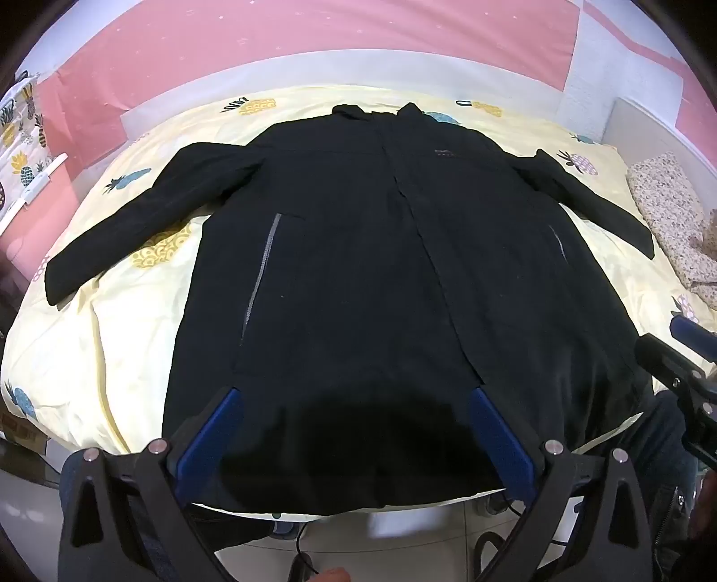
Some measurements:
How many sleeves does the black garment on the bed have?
Two sleeves
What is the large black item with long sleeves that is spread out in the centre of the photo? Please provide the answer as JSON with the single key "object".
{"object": "jacket"}
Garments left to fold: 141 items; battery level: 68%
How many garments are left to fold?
There are 141 items left to fold.
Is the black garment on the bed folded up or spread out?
The black garment is spread out flat on the bed.
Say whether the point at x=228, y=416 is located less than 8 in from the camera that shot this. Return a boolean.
true
